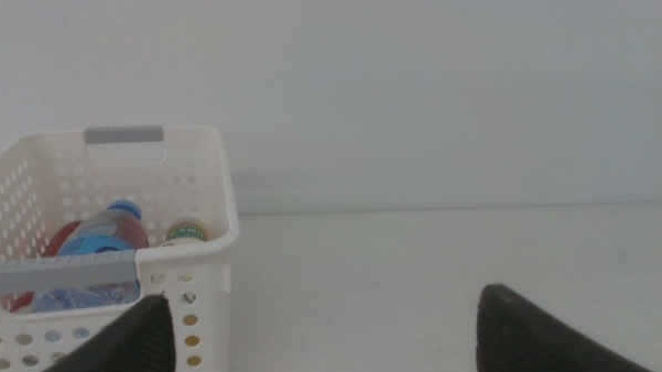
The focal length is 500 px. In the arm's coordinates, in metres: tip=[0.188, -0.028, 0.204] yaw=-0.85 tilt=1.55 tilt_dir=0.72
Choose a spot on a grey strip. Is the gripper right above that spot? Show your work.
Grey strip: at (123, 135)
Where the gripper would land: below the picture
Offset right in the picture ~ -0.181 m
Offset up in the picture ~ 0.382 m
Picture right, in the arm's axes = (cos(yaw), sin(yaw)) = (cos(-0.85), sin(-0.85)) = (0.660, -0.751)
Picture up, in the arm's axes = (-sin(yaw), cos(yaw)) = (0.751, 0.660)
Move = offset right * picture right + offset up * picture up = -0.181 * (0.660, -0.751) + 0.382 * (0.751, 0.660) = (0.167, 0.388) m
New position = tip + move = (0.188, -0.028) + (0.167, 0.388) = (0.355, 0.360) m
Length of the move = sqrt(0.167**2 + 0.388**2) = 0.422 m
Lined up (within 0.02 m)? 0.422 >= 0.02, so no
